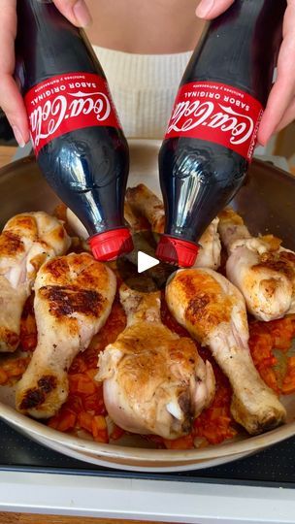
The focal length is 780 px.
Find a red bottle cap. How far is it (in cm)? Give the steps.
Location: (111, 244)
Endpoints: (91, 249), (131, 237)
Apparent span = sqrt((131 - 91)**2 + (249 - 237)**2) = 42 px
Physical span ~ 2.9 cm
Distance from the camera = focal length * physical span / apparent span = 780 * 2.9 / 42 = 53.9 cm
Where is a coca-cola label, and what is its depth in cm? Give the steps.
Location: (216, 115)
Endpoints: (175, 105), (257, 127)
Apparent span = sqrt((257 - 175)**2 + (127 - 105)**2) = 85 px
Physical span ~ 6.1 cm
Distance from the camera = focal length * physical span / apparent span = 780 * 6.1 / 85 = 56.0 cm
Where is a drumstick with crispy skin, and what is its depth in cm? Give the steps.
Location: (224, 342)
Endpoints: (187, 270), (271, 427)
Apparent span = sqrt((271 - 187)**2 + (427 - 270)**2) = 178 px
Physical span ~ 12.9 cm
Distance from the camera = focal length * physical span / apparent span = 780 * 12.9 / 178 = 56.5 cm
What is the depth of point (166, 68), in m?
0.837
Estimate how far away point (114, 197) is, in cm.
58.2
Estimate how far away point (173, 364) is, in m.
0.523
